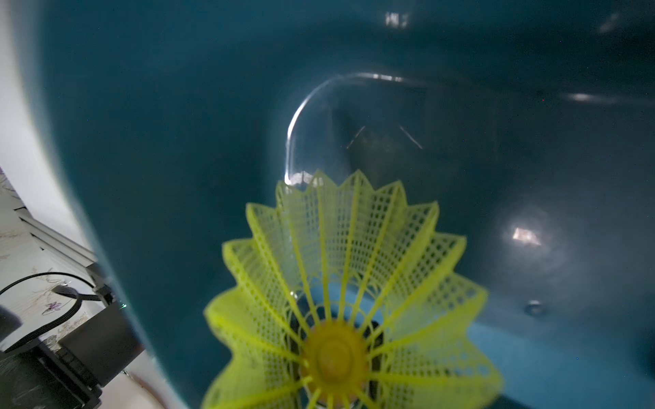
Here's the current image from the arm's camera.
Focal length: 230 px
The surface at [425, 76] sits 0.06 m from the camera.
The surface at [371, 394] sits 0.08 m from the camera.
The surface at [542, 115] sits 0.06 m from the camera.
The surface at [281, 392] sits 0.06 m from the camera.
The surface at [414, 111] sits 0.07 m from the camera.
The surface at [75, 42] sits 0.04 m from the camera.
